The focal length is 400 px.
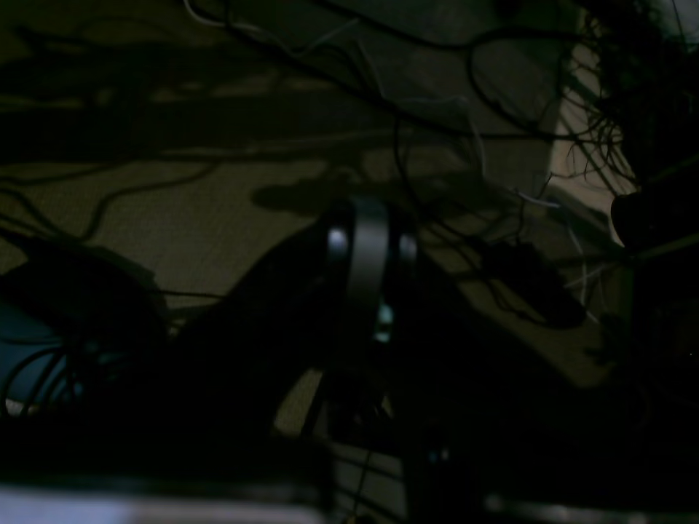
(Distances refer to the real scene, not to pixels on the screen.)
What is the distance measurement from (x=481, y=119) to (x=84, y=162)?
1.005 m

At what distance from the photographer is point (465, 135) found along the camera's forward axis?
43.64 inches

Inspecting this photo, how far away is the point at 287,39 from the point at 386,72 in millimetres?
273

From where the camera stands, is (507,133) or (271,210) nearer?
(271,210)

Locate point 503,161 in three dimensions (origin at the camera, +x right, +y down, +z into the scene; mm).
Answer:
(439, -285, 1123)

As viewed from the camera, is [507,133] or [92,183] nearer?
[92,183]

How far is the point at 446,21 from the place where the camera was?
128.9cm

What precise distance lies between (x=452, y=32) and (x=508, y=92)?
26.9cm

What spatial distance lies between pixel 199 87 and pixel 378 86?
1.493 ft

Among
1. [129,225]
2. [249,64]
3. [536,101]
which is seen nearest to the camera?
[129,225]

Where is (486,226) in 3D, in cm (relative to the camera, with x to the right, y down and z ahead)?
(35.1, -9.0, 100.9)

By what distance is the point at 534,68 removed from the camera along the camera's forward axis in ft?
4.438

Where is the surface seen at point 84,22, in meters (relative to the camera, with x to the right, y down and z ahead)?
(-0.558, -0.507, 0.835)

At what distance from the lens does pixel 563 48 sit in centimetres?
146.7

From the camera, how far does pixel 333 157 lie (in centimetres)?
92.9

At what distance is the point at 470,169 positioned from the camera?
1.067 m

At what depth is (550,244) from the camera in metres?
1.057

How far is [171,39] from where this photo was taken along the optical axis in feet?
2.923

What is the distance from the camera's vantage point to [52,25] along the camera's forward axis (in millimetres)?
810

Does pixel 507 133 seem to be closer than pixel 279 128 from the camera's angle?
No

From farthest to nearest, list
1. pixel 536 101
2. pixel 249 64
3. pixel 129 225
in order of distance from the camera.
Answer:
1. pixel 536 101
2. pixel 249 64
3. pixel 129 225

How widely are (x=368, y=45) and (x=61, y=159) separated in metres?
0.804

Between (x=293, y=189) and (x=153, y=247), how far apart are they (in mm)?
304
